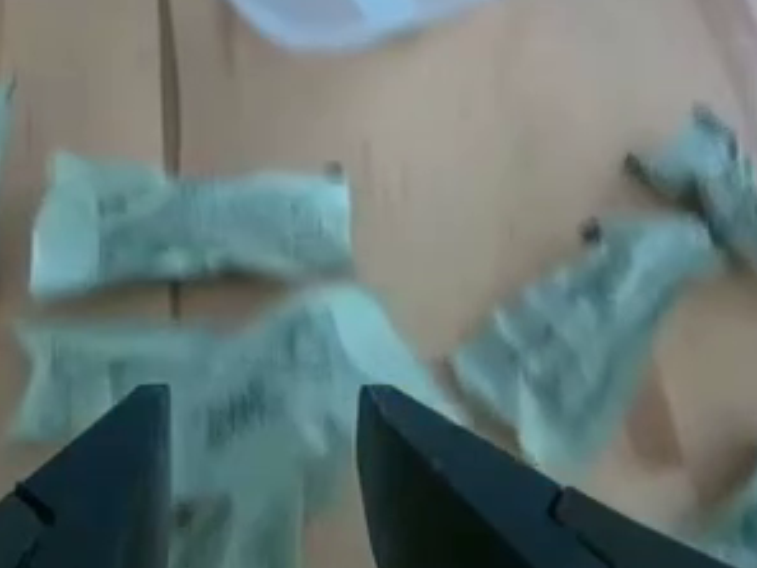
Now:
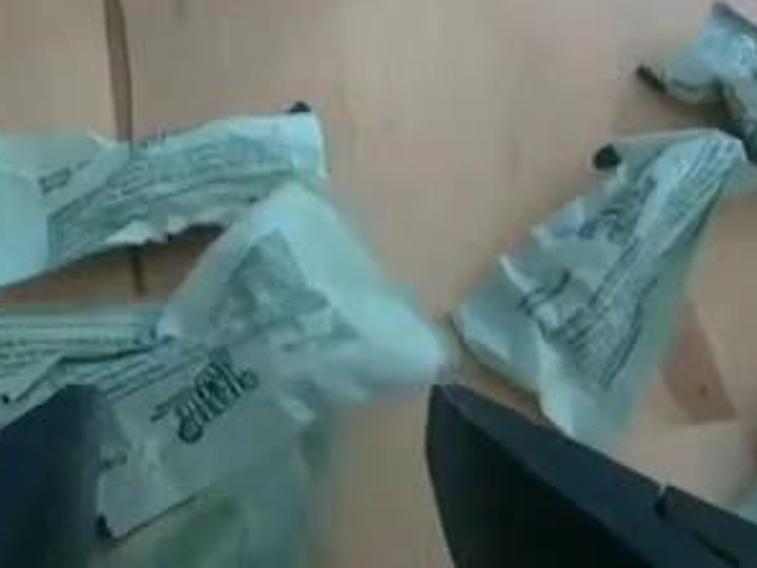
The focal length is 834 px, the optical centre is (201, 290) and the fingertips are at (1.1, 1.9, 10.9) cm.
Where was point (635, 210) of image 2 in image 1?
[614, 282]
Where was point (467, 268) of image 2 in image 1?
[465, 319]
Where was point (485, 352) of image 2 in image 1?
[473, 390]
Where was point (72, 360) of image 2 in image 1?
[123, 373]
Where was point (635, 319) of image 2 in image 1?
[606, 375]
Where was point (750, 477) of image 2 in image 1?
[694, 519]
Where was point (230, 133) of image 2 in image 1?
[272, 189]
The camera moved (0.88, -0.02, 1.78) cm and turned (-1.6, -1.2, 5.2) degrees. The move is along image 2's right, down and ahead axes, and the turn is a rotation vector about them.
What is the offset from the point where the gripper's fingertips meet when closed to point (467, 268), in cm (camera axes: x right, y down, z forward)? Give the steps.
Match in image 1: (465, 319)
Lens distortion: small
With the camera's turn undone = (465, 319) rotated by (1.6, 1.2, -5.2) degrees = (485, 271)
Parallax in x = 485 - 467 = 18 px
Pixels from centre = 485 - 201 = 284 px
Depth = (focal length × move right - pixels from centre × move ahead) / parallax = (834 × 0.88 - 284 × 1.78) / 18 = (733.92 - 505.52) / 18 = 228.4 / 18 = 12.7 cm
Right of the camera = (x - centre x) × depth / focal length = (467 - 201) × 12.7 / 834 = 4.1 cm
Down from the camera = (y - centre y) × depth / focal length = (268 - 290) × 12.7 / 834 = -0.3 cm
Offset = (right, down, depth) - fingertips = (4.1, -0.3, 12.7) - (1.1, 1.9, 10.9) = (3.0, -2.2, 1.8) cm
Between the fingers? no
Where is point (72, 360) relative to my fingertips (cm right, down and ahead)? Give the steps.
Match in image 1: (123, 373)
Lens distortion: small
With the camera's turn undone = (123, 373) rotated by (1.6, 1.2, -5.2) degrees = (147, 355)
Parallax in x = 147 - 72 = 75 px
Pixels from centre = 147 - 201 = -54 px
Depth = (focal length × move right - pixels from centre × move ahead) / parallax = (834 × 0.88 - (-54) × 1.78) / 75 = (733.92 - (-96.12)) / 75 = 830.04 / 75 = 11.1 cm
Right of the camera = (x - centre x) × depth / focal length = (72 - 201) × 11.1 / 834 = -1.7 cm
Down from the camera = (y - centre y) × depth / focal length = (360 - 290) × 11.1 / 834 = 0.9 cm
Offset = (right, down, depth) - fingertips = (-1.7, 0.9, 11.1) - (1.1, 1.9, 10.9) = (-2.8, -1.0, 0.2) cm
Between the fingers? maybe
